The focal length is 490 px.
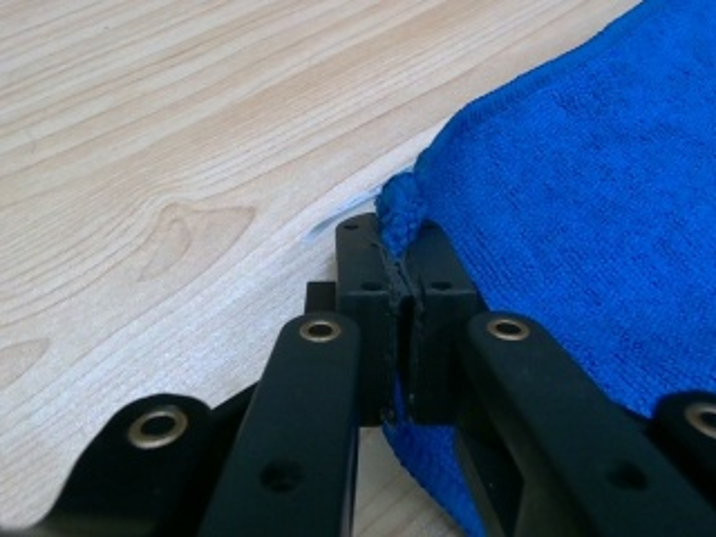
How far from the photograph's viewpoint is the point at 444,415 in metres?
0.087

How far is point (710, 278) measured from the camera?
119 millimetres

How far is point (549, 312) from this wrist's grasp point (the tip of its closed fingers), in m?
0.045

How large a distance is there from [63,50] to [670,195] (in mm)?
209

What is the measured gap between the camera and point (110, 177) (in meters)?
0.152

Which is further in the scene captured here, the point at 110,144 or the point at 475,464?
the point at 110,144

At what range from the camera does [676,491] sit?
4.9 cm

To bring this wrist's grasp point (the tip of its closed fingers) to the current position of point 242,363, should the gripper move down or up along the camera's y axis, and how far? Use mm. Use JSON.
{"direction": "down", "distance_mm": 29}

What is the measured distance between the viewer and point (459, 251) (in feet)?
0.408

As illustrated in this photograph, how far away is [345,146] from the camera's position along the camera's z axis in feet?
0.515

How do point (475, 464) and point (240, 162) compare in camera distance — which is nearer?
point (475, 464)

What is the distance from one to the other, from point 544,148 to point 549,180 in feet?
0.041

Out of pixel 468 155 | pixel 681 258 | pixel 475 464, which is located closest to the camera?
pixel 475 464

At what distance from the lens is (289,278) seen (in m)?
0.136

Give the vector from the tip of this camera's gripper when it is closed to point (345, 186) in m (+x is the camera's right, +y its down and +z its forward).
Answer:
(-0.007, -0.021, 0.042)

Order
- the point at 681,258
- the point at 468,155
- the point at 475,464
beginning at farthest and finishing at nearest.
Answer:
1. the point at 468,155
2. the point at 681,258
3. the point at 475,464

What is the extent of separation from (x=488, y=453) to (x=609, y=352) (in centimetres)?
5.1

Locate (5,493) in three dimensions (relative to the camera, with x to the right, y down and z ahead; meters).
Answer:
(-0.083, 0.053, 0.112)

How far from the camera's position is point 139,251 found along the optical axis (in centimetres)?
14.0

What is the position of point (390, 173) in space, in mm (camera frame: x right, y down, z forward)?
(10, -30, 152)

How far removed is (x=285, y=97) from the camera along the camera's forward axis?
167 millimetres

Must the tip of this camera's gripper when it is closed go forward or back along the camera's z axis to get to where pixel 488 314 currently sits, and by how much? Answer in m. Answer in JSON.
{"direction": "back", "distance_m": 0.027}

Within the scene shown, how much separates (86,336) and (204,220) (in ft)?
0.149

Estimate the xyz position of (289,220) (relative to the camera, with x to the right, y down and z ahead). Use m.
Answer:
(-0.020, -0.014, 0.145)

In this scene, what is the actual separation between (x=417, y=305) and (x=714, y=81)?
148mm

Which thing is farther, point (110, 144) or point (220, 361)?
point (110, 144)

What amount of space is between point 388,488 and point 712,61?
6.87 inches
